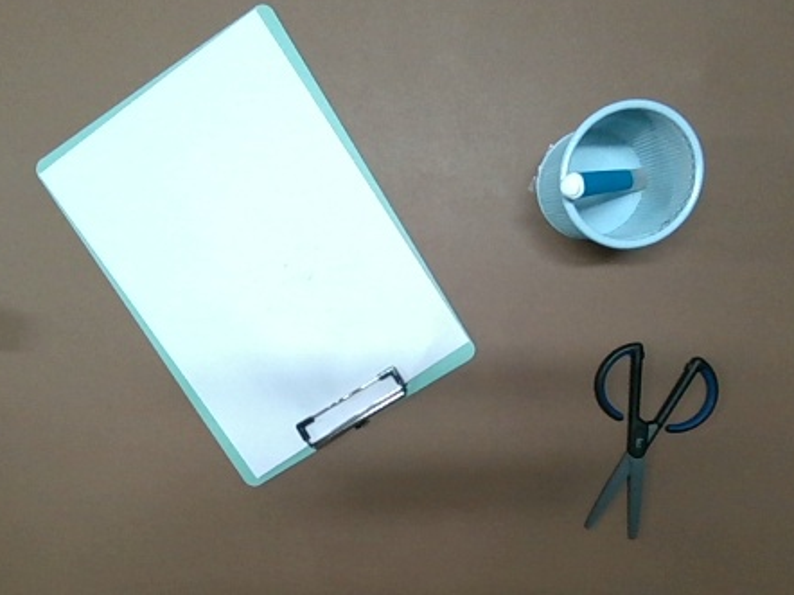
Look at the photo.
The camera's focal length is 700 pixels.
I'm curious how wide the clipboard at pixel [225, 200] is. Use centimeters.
22.2
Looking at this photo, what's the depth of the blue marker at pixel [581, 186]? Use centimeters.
41.8
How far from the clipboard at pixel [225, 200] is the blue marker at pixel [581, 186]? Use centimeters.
27.4
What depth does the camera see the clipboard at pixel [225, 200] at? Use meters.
0.541
